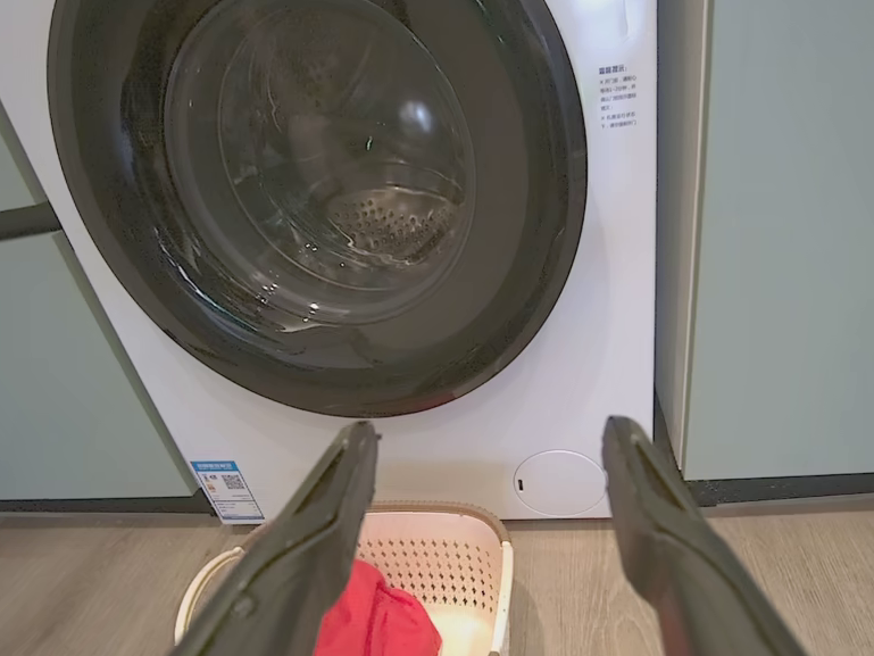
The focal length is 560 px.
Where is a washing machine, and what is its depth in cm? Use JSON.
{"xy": [335, 116], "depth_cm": 50.1}
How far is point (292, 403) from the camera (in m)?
0.60
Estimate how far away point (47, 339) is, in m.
0.65
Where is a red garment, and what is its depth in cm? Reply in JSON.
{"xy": [376, 648], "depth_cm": 54.0}
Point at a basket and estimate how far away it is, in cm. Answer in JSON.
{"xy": [437, 546], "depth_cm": 60.3}
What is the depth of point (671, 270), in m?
0.54
